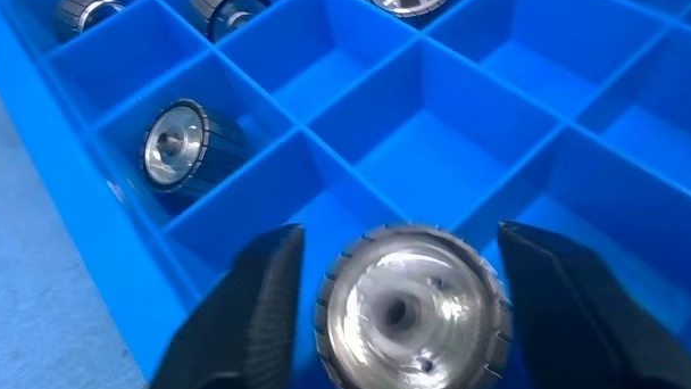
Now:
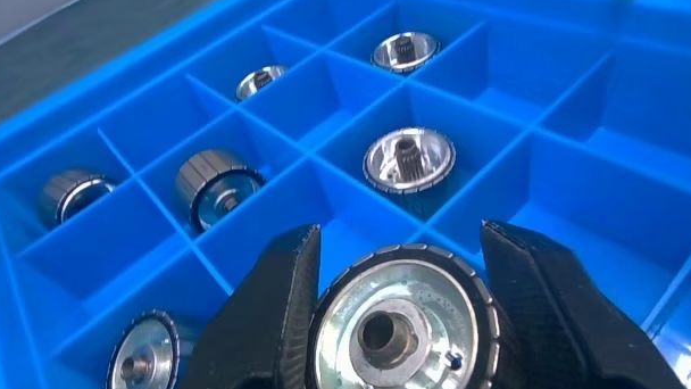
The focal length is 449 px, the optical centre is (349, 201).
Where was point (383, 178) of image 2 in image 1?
[385, 4]
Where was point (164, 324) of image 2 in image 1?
[192, 109]
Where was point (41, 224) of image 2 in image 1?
[58, 39]
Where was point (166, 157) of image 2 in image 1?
out of view
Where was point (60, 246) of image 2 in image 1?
[84, 52]
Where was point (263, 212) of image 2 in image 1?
[275, 27]
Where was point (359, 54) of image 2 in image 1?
out of view
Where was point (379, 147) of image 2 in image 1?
out of view
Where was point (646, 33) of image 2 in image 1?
out of view
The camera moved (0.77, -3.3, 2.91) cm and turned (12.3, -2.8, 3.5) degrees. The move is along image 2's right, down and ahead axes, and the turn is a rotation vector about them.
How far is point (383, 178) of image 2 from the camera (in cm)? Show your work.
Same point in image 1: (385, 4)
Lens distortion: small
Without the rotation = (385, 4) rotated by (-12.3, 2.8, -3.5) degrees = (396, 108)
Disparity in y = 108 − 178 = -70 px
Pixels from centre = 108 − 201 = -93 px
Depth = (focal length × move down − pixels from centre × move ahead) / disparity = (449 × (-3.3) − (-93) × 2.91) / (-70) = (-1481.7 − (-270.63)) / (-70) = -1211.07 / (-70) = 17.3 cm
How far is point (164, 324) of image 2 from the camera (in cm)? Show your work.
Same point in image 1: (192, 109)
Lens distortion: small
Without the rotation = (192, 109) rotated by (-12.3, 2.8, -3.5) degrees = (217, 216)
Disparity in y = 216 − 324 = -108 px
Pixels from centre = 216 − 201 = 15 px
Depth = (focal length × move down − pixels from centre × move ahead) / disparity = (449 × (-3.3) − 15 × 2.91) / (-108) = (-1481.7 − 43.65) / (-108) = -1525.35 / (-108) = 14.1 cm
